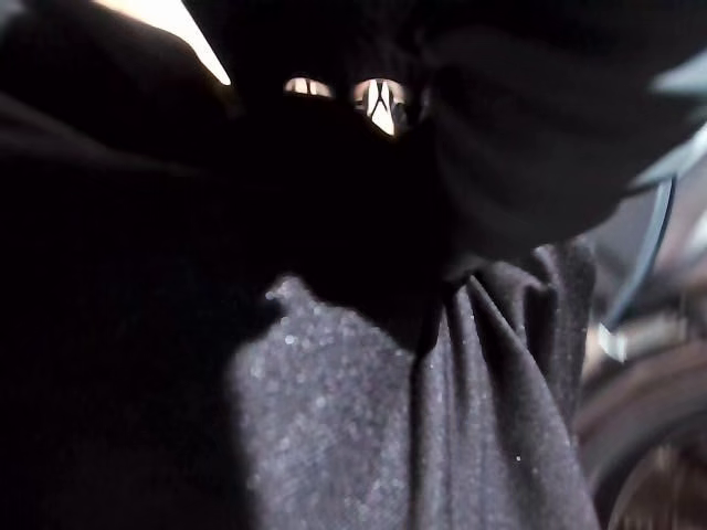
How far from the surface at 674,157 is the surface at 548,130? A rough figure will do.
approx. 2 cm
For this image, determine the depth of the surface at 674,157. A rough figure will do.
approx. 6 cm
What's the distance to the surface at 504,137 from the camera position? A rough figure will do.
approx. 7 cm
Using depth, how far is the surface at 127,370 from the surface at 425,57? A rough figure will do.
approx. 9 cm
